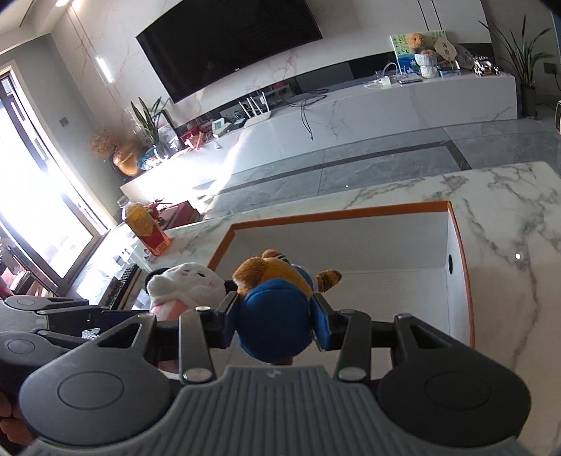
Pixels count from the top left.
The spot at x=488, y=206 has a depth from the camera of 0.34 m.
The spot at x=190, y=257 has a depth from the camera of 0.59 m.
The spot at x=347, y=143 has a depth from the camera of 1.61 m.
